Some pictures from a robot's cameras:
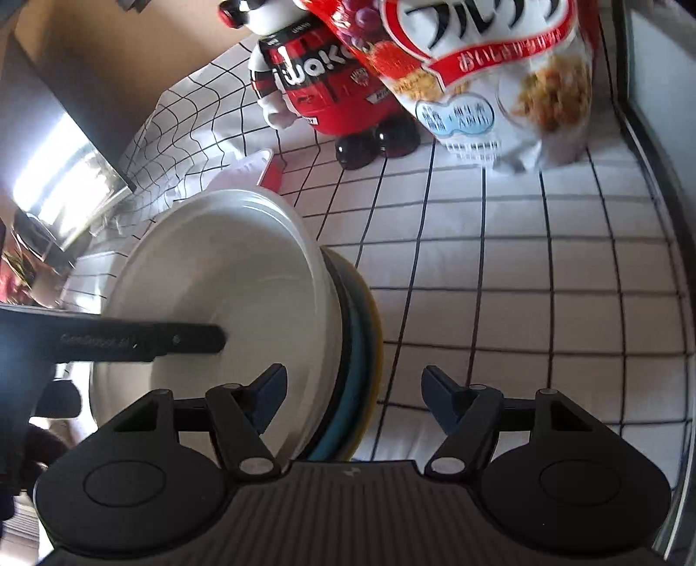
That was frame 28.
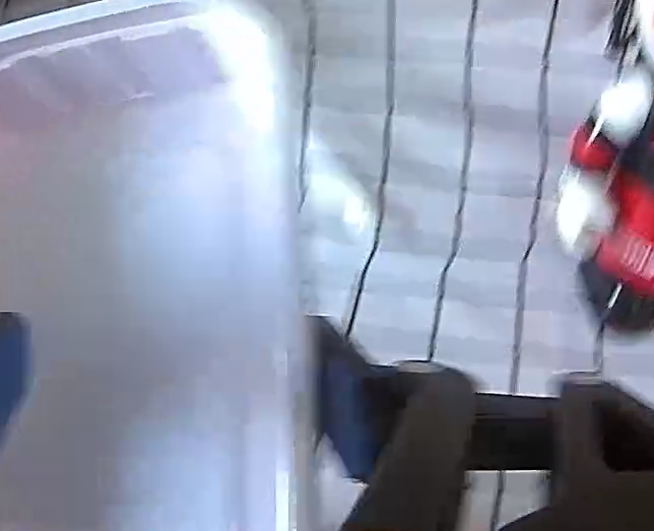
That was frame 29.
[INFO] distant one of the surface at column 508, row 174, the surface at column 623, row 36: the surface at column 508, row 174
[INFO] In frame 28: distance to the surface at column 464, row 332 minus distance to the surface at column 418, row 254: -0.043 m
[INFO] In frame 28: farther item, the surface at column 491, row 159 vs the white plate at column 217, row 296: the surface at column 491, row 159
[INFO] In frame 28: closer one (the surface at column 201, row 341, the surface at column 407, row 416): the surface at column 201, row 341
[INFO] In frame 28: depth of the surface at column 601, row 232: 0.169 m
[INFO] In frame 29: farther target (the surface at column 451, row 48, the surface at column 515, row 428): the surface at column 451, row 48
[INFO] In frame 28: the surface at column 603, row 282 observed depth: 0.156 m
